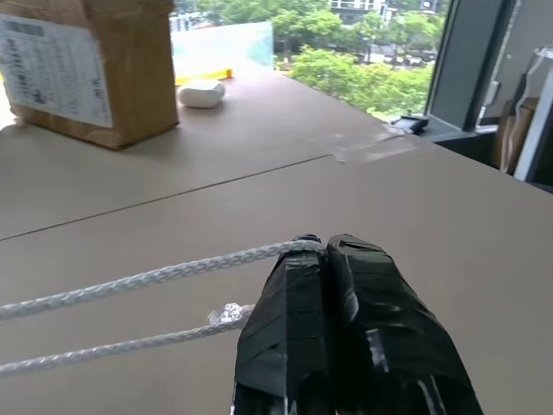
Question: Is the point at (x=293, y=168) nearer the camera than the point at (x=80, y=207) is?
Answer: Nope.

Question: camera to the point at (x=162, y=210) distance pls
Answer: 24.6cm.

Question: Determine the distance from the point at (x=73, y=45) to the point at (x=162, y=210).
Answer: 14.5cm.

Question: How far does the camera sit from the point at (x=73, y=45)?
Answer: 28.0cm.

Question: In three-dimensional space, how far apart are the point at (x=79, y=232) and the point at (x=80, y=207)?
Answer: 2.9cm.

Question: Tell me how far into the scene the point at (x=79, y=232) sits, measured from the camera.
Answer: 22.4cm.

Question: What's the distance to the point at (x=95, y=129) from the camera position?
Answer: 31.3cm.

